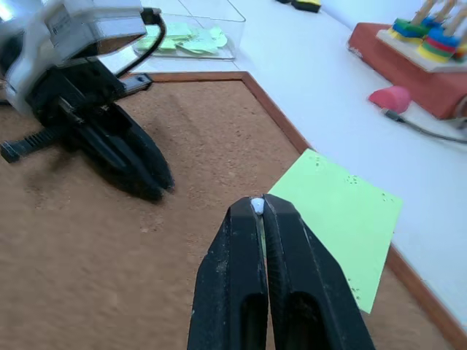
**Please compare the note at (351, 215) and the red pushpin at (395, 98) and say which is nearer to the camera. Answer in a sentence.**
The note is nearer the lens.

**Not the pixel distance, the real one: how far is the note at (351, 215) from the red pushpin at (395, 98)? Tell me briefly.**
roughly 34.1 centimetres

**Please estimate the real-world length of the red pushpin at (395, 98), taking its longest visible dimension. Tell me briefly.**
5.3 centimetres.

